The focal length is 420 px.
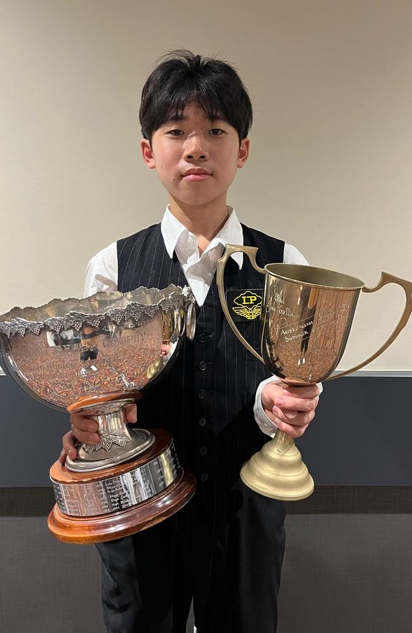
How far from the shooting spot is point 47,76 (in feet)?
3.11

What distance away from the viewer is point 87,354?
476mm

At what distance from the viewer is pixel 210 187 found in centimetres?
66

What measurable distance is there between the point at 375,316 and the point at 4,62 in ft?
3.44

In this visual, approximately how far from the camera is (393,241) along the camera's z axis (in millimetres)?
1025

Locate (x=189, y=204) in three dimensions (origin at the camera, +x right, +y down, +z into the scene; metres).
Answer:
(-0.03, -0.18, 0.69)

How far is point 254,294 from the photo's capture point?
2.30 ft

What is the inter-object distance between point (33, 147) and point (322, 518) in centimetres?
119

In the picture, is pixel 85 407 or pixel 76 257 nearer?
pixel 85 407

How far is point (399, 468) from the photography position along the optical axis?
1.05 metres

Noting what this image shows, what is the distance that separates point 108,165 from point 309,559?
1146 mm

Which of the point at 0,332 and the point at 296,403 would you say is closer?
the point at 0,332

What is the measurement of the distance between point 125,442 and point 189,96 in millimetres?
512

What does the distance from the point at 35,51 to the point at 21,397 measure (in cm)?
79

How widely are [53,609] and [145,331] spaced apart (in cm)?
107

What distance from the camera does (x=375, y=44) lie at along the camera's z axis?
3.09 feet

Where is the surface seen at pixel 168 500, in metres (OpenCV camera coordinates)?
(-0.05, 0.24, 0.56)

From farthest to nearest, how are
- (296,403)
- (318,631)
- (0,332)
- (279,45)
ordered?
(318,631) → (279,45) → (296,403) → (0,332)

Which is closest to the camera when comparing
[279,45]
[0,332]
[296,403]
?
[0,332]

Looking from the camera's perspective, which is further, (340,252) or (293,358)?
(340,252)

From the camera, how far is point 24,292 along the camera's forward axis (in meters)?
1.04

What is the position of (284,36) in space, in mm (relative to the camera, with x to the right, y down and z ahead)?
(175, -621, 938)

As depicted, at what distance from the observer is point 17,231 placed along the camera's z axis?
1.02 m
